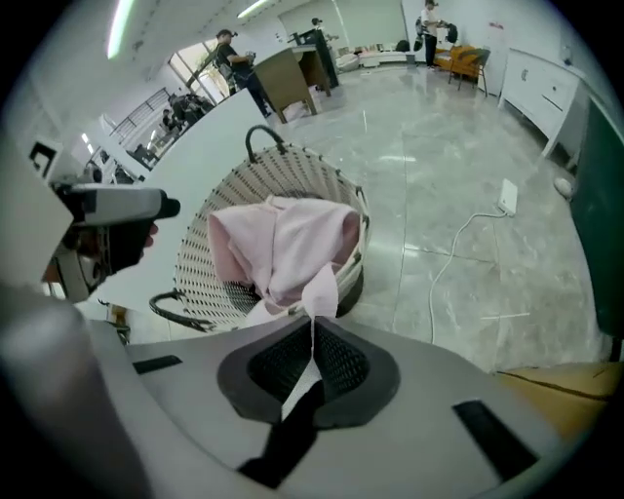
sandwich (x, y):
not in view
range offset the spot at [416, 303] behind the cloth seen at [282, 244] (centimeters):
19.1
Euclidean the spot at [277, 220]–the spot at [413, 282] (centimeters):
47.7
